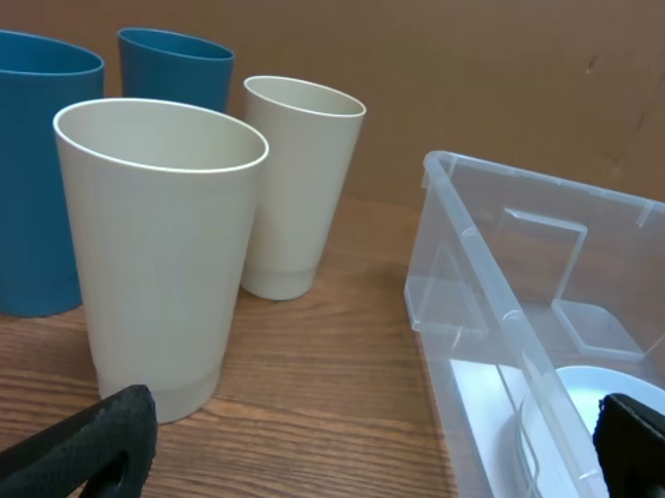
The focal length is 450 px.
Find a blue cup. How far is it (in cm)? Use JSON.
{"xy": [10, 75], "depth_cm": 22.0}
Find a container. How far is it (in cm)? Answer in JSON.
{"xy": [579, 291], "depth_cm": 48.7}
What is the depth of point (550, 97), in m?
0.568
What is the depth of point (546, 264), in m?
0.460
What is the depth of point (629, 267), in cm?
47.0
